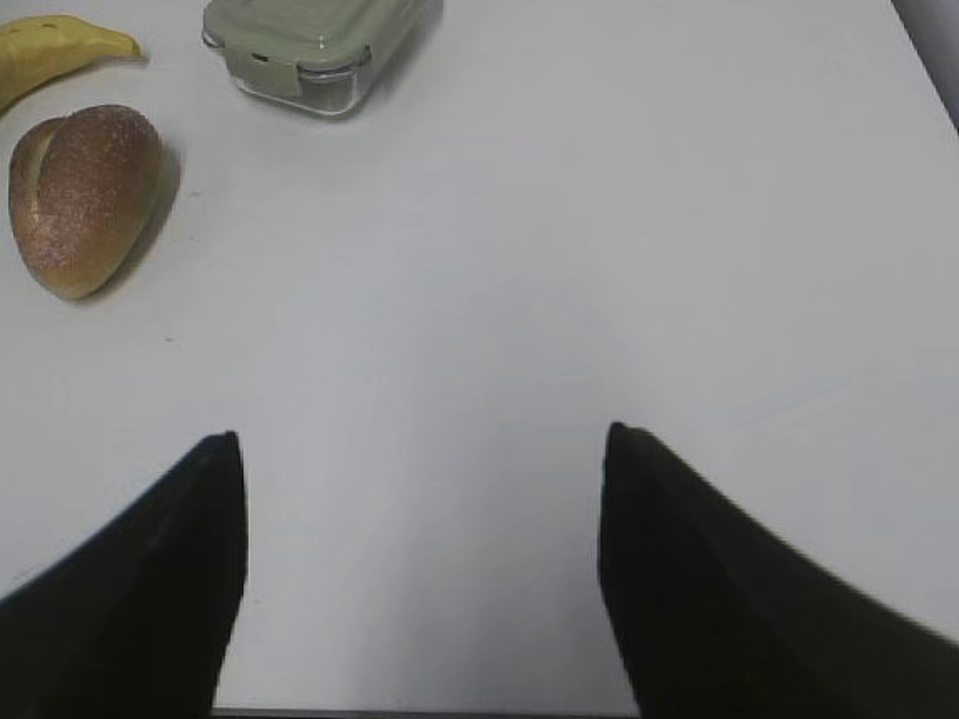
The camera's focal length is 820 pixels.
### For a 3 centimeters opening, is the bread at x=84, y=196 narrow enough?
No

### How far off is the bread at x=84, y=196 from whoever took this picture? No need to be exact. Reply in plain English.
The z-distance from the camera to the bread at x=84, y=196 is 38 centimeters.

